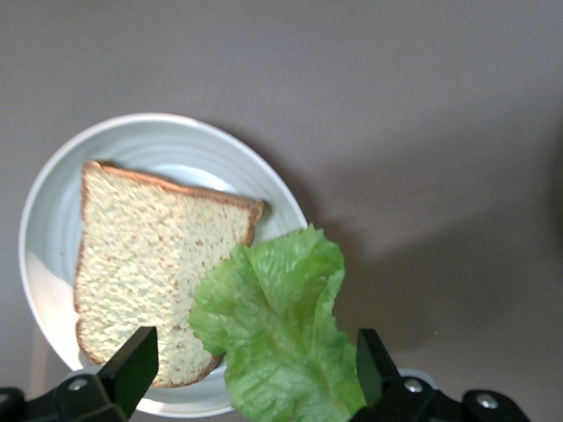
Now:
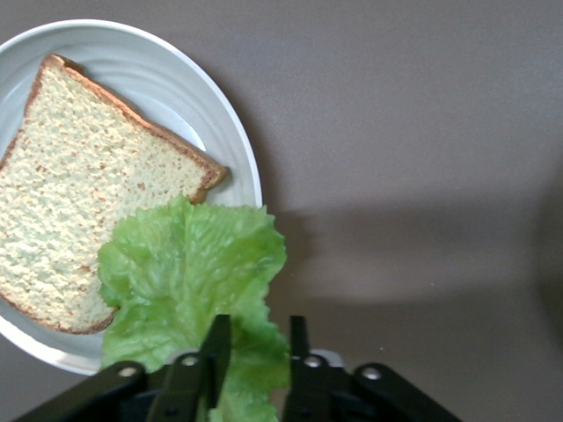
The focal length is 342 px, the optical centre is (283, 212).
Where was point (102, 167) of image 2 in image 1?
[161, 239]
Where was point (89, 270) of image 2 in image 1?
[180, 328]
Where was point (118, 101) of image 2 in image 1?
[154, 179]
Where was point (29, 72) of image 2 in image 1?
[73, 181]
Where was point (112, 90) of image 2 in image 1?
[144, 171]
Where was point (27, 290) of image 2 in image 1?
hidden
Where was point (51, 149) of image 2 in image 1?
[114, 240]
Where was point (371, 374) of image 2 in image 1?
on the gripper
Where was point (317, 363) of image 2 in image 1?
on the gripper
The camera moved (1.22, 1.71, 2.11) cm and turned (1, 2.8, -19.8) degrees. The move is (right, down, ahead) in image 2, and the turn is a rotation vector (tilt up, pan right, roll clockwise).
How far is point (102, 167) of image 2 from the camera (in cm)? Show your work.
Match in image 1: (161, 239)
Lens distortion: small
With the camera's turn undone = (161, 239) rotated by (-1, -2.8, 19.8) degrees = (139, 199)
Disparity in x = 139 − 102 = 37 px
Pixels from centre = 139 − 283 = -144 px
Depth = (focal length × move right − pixels from centre × move ahead) ÷ disparity = (342 × 1.22 − (-144) × 2.11) ÷ 37 = (417.24 − (-303.84)) ÷ 37 = 721.08 ÷ 37 = 19.5 cm
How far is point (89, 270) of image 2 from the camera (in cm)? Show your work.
Match in image 1: (180, 328)
Lens distortion: small
With the camera's turn undone = (180, 328) rotated by (-1, -2.8, 19.8) degrees = (126, 291)
Disparity in x = 126 − 89 = 37 px
Pixels from centre = 126 − 283 = -157 px
Depth = (focal length × move right − pixels from centre × move ahead) ÷ disparity = (342 × 1.22 − (-157) × 2.11) ÷ 37 = (417.24 − (-331.27)) ÷ 37 = 748.51 ÷ 37 = 20.2 cm
